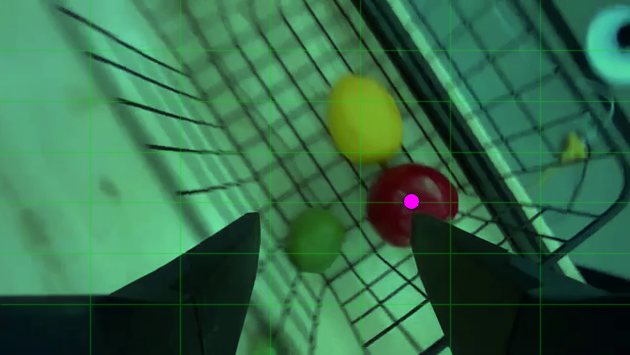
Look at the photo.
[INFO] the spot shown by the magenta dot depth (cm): 23
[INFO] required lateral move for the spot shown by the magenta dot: right
